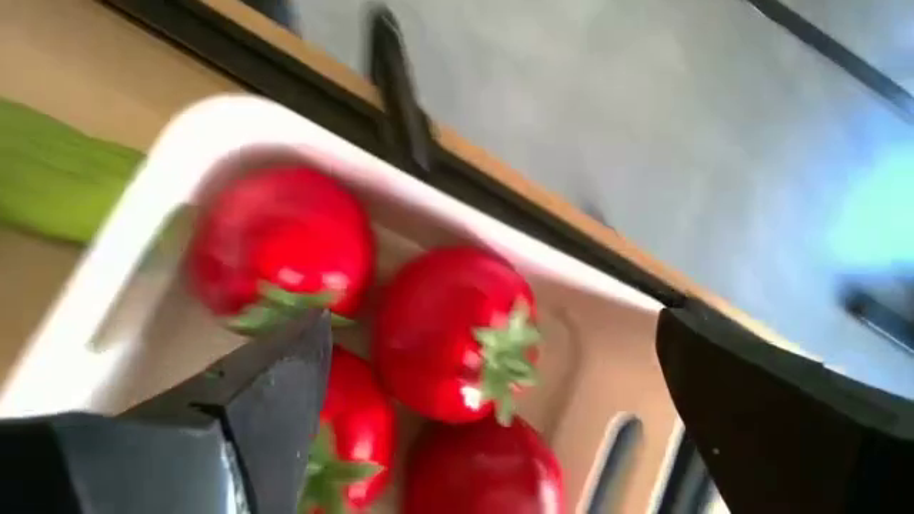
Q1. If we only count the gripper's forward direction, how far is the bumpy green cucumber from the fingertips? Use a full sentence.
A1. Looking down the gripper's axis, the fingertips are behind the bumpy green cucumber by 72 millimetres.

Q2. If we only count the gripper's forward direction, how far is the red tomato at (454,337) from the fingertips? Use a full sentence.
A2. Looking down the gripper's axis, the fingertips are behind the red tomato at (454,337) by 56 millimetres.

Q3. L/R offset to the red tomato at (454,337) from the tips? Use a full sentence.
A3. The off-center distance of the red tomato at (454,337) from the gripper centerline is 11 millimetres left.

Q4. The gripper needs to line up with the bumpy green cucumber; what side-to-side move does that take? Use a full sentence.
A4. The sideways correction needed to align the end effector with the bumpy green cucumber is 153 millimetres left.

